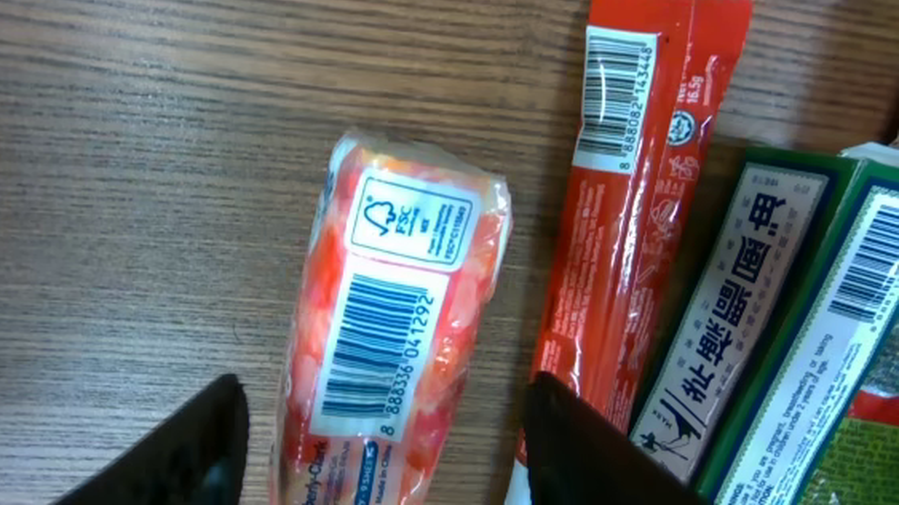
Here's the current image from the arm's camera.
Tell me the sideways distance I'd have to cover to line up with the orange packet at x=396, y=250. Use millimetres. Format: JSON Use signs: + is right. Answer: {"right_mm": 2}
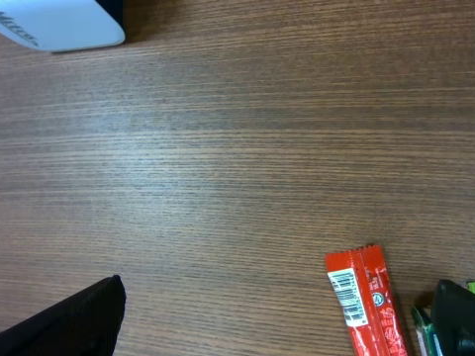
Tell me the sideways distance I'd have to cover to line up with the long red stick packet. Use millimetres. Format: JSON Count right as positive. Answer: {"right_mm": 51}
